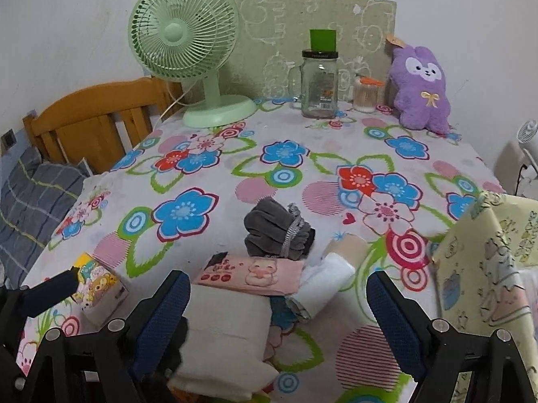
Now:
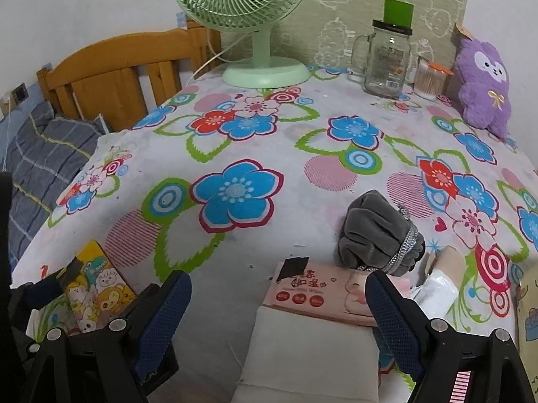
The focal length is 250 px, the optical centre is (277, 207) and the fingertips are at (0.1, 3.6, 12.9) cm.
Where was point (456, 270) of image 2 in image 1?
[353, 252]
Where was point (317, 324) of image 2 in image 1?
[223, 292]
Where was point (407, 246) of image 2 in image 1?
[291, 233]
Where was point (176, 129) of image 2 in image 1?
[143, 169]
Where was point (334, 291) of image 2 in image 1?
[240, 271]
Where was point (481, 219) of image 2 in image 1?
[397, 209]
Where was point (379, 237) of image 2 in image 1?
[269, 228]
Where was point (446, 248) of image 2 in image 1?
[345, 235]
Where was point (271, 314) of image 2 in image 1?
[197, 288]
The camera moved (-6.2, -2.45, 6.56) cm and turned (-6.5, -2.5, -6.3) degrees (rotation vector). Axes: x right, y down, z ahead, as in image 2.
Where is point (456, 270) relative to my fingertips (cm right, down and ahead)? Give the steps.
Match in image 1: (353, 252)
Lens distortion: too large to triangulate
Depth by eye ≈ 14.7 cm
Right of the camera ≈ 13.3 cm
Down from the camera ≈ 4.7 cm
Offset = (right, down, depth) - fingertips = (13.3, 4.7, 14.7) - (0.1, 3.6, 12.9) = (13.2, 1.1, 1.8) cm
Between the fingers? no
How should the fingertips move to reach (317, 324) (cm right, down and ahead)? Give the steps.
Match in image 1: (223, 292)
Lens distortion: too large to triangulate
Depth by eye ≈ 12.5 cm
Right of the camera ≈ 2.2 cm
Down from the camera ≈ 6.5 cm
Offset = (right, down, depth) - fingertips = (2.2, 6.5, 12.5) - (0.1, 3.6, 12.9) = (2.1, 2.9, -0.4) cm
Between the fingers? no
